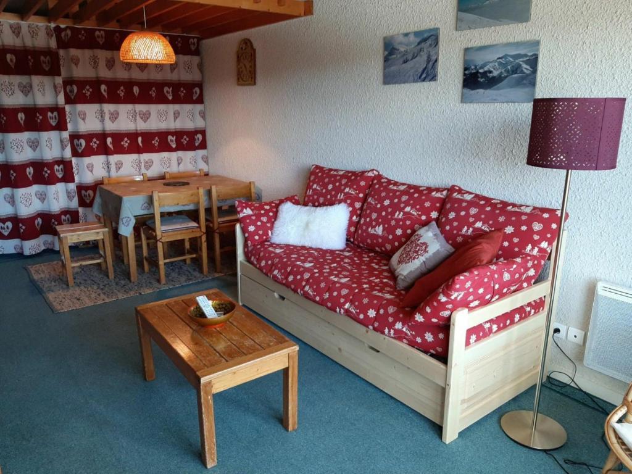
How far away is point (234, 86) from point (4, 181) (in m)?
2.23

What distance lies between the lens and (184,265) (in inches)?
169

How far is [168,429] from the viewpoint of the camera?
214cm

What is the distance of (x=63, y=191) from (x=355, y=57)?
3.05 meters

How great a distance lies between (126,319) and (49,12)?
2.75m

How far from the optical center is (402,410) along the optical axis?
2.27 m

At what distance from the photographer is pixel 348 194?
10.7ft

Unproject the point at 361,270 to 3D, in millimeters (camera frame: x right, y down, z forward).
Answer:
(252, 187, 2732)

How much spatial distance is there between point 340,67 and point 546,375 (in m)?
2.37

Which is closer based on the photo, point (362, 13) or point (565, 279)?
point (565, 279)

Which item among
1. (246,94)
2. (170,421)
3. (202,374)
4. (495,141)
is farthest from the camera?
(246,94)

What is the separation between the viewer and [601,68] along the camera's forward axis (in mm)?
2174

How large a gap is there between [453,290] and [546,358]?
1031mm

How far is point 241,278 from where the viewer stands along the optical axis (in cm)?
340

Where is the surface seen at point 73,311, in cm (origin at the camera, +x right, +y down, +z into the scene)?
(-164, 51, 334)

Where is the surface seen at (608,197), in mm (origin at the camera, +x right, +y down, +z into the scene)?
(1328, -178, 2236)

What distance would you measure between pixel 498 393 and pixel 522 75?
5.04 ft

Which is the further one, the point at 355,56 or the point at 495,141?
the point at 355,56

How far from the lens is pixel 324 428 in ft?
7.06

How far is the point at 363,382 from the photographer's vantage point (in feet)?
8.19

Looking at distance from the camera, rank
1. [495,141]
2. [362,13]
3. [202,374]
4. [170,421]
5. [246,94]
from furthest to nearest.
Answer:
[246,94]
[362,13]
[495,141]
[170,421]
[202,374]

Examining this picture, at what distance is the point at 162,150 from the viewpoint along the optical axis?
5.04m

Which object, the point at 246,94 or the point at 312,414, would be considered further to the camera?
the point at 246,94
